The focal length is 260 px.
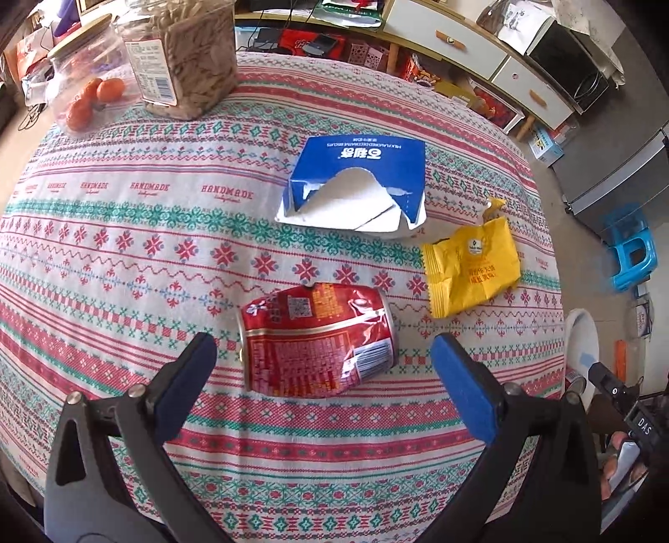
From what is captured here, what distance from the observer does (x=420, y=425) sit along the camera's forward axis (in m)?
0.15

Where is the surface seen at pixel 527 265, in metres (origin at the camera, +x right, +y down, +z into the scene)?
(0.231, 0.002, 0.223)

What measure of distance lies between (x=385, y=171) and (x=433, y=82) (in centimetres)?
91.1

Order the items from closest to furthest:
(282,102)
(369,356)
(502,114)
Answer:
(369,356) → (282,102) → (502,114)

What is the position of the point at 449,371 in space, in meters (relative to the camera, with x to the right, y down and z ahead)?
(0.052, 0.045, 0.089)

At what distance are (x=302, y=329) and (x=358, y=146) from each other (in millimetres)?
127

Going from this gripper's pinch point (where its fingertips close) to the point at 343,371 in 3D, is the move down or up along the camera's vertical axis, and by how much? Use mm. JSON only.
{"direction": "down", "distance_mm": 21}

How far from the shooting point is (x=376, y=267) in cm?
18.7

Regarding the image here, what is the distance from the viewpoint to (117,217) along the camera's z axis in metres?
0.16

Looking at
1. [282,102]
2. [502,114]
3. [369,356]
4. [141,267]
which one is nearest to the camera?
[369,356]

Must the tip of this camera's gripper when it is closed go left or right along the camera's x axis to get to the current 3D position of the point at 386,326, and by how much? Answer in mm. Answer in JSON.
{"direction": "right", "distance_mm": 32}

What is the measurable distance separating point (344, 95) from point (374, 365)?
27.0cm

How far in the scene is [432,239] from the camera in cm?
20.5

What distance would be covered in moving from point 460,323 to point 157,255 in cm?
23.6

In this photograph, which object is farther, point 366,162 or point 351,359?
point 366,162

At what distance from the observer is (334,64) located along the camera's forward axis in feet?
0.87

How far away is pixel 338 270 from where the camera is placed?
181mm

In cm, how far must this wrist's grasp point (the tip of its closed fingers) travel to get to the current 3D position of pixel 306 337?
1.1

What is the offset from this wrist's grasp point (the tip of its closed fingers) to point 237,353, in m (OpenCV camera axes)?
(-0.054, 0.023, 0.019)

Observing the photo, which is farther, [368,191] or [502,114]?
[502,114]

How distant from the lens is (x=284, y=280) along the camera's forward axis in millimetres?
172

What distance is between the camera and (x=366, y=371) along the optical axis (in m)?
0.12

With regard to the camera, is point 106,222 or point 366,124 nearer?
point 106,222

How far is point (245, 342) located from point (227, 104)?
225 millimetres

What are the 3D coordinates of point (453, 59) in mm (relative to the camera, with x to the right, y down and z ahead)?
(497, -772, 650)

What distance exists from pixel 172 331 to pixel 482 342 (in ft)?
0.78

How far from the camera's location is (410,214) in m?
0.15
